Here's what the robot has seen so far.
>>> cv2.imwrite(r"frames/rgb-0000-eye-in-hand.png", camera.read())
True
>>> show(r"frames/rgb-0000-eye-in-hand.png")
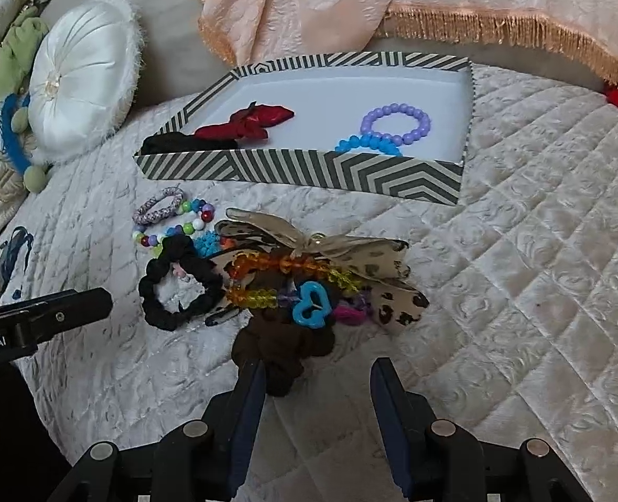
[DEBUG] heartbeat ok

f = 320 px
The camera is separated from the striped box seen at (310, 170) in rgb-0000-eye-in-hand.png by 23 cm.
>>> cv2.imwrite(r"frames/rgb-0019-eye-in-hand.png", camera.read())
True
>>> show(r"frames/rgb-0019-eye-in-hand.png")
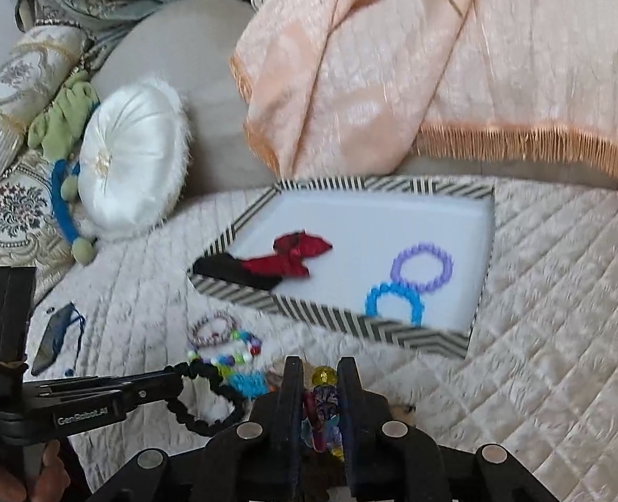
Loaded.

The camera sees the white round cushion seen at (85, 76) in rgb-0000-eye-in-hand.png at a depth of 44 cm.
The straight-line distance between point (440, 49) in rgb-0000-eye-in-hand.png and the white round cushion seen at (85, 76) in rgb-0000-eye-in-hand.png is 62 cm.
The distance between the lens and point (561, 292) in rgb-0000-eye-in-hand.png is 14 cm.
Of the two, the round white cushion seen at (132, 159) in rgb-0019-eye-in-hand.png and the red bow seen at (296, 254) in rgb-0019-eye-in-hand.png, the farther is the round white cushion.
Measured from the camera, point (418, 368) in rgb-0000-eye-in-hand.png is 14 cm away.
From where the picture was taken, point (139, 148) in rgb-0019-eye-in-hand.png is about 58 cm away.
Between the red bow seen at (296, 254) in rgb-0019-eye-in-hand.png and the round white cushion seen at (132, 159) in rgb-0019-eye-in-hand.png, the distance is 45 cm.
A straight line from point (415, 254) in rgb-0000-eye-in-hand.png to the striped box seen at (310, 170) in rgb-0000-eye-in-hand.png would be 10 cm long.
